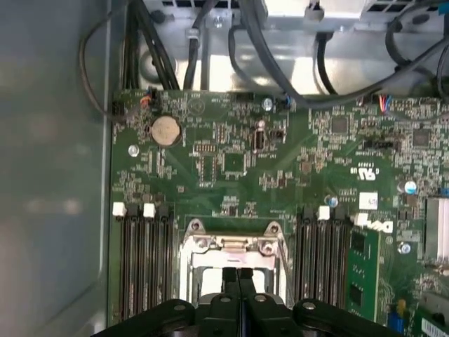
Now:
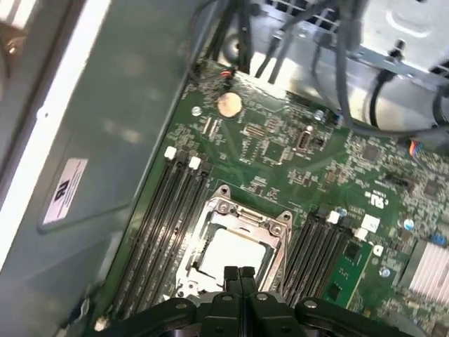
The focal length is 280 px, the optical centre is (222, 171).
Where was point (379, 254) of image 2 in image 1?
[390, 231]
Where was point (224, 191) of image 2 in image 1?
[196, 225]
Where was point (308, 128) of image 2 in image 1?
[259, 123]
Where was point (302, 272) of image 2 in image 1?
[313, 282]
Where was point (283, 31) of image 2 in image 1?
[196, 28]
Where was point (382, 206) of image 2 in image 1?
[373, 178]
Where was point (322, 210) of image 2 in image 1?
[308, 209]
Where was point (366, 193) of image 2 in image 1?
[352, 170]
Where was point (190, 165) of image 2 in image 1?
[145, 214]
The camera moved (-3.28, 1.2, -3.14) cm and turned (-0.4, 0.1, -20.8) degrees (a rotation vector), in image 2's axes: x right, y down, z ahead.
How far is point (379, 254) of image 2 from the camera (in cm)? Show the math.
Match in image 1: (390, 231)
Lens distortion: small
Corrected for the turn = (390, 231) rotated by (0.4, -0.1, 20.8) degrees = (357, 284)
Shift in y = 284 - 254 = 30 px
Pixels from centre = 284 - 171 = 113 px
Depth = (focal length · move down - pixels from centre · move ahead) / shift = (280 · 1.2 - 113 · (-3.14)) / 30 = (336 - (-354.82)) / 30 = 690.82 / 30 = 23.0 cm
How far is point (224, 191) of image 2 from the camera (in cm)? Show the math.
Match in image 1: (196, 225)
Lens distortion: small
Corrected for the turn = (196, 225) rotated by (0.4, -0.1, 20.8) degrees = (178, 210)
Shift in x = 178 - 224 = -46 px
Pixels from centre = 178 - 222 = -44 px
Depth = (focal length · move right - pixels from centre · move ahead) / shift = (280 · (-3.28) - (-44) · (-3.14)) / (-46) = (-918.4 - 138.16) / (-46) = -1056.56 / (-46) = 23.0 cm
